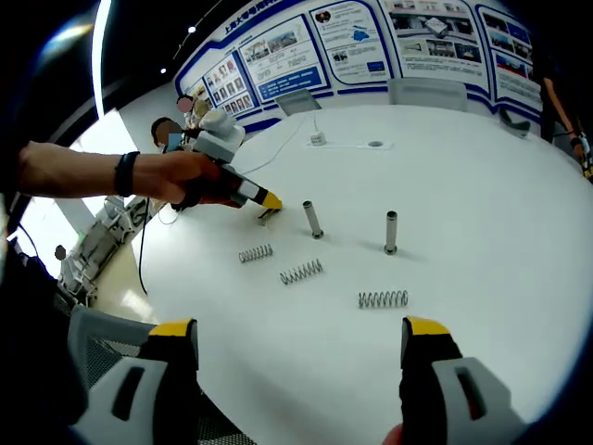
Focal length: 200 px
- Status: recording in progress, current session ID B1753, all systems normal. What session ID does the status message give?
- The session ID is B1753.
- I'd like to know which is nearer the camera: pixel 304,391 or pixel 318,99. Format: JSON
- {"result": "pixel 304,391"}
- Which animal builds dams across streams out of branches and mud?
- Beavers build dams across streams out of branches and mud.
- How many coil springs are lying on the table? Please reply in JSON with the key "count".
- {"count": 3}
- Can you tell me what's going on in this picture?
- A wide-angle view shows a white table with small metal springs and upright metal pins on it, while an arm at the left holds a yellow-tipped gripper over the table and display boards line the wall behind.
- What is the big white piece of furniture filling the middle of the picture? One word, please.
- Table
- Distance of the springs at 301,271 from the lens in centimeters? Format: JSON
- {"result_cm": 24}
